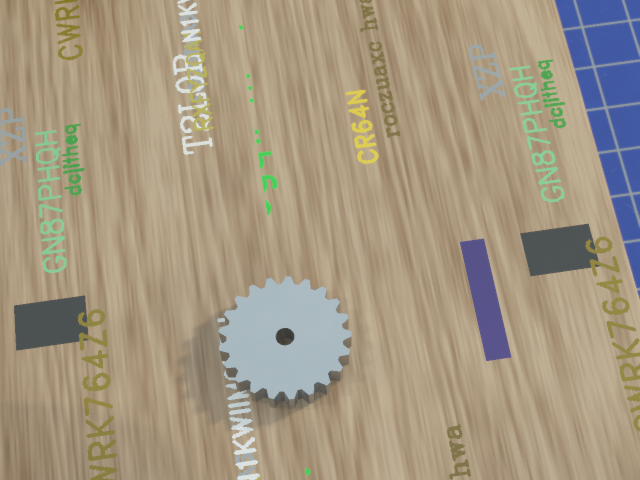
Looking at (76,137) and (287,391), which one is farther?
(76,137)

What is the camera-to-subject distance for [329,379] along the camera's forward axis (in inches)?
20.78

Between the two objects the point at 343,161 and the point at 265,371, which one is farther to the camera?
the point at 343,161

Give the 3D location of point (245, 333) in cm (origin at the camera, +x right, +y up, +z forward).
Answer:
(-3.0, -3.7, 53.7)

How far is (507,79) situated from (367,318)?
0.13 metres

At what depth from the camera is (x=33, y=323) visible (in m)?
0.55

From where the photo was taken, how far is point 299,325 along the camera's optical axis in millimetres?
539

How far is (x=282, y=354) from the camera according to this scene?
1.749 ft

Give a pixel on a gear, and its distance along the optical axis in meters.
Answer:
[291,361], 0.532 meters

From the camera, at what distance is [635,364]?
1.770 ft

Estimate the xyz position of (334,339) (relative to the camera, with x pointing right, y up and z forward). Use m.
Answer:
(0.006, -0.039, 0.536)

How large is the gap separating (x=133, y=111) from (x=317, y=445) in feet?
0.57

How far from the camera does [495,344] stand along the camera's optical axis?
0.55m

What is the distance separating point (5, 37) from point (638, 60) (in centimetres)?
116.0

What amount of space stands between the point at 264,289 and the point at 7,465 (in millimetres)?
121

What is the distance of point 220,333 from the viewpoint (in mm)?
538

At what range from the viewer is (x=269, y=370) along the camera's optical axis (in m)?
0.53
